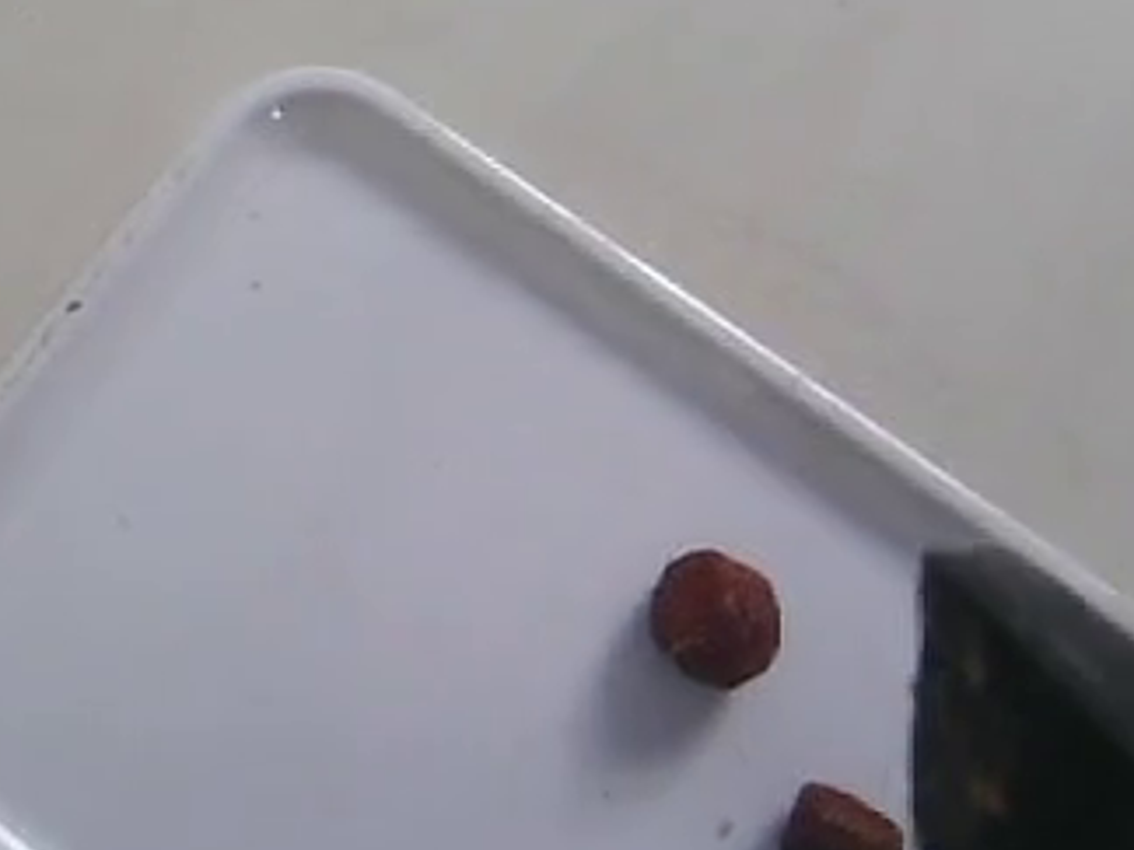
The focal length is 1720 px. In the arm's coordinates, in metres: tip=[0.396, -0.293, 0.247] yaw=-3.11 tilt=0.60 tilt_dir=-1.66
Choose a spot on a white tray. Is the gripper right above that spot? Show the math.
White tray: at (355, 802)
Going straight down, the gripper lands at: (316, 661)
Error right in the image ≈ 0.009 m
Error up in the image ≈ -0.029 m
Image right, in the arm's axes = (cos(yaw), sin(yaw)) = (cos(-3.11), sin(-3.11)) = (-1.000, -0.032)
Image up, in the arm's axes = (-sin(yaw), cos(yaw)) = (0.032, -1.000)
Move = error right * image right + error up * image up = 0.009 * (-1.000, -0.032) + (-0.029) * (0.032, -1.000) = (-0.010, 0.029) m
Target = tip + move = (0.396, -0.293) + (-0.010, 0.029) = (0.386, -0.264) m
Length of the move = sqrt((-0.010)^2 + 0.029^2) = 0.031 m
Lined up (within 0.02 m)? 0.031 >= 0.02, so no
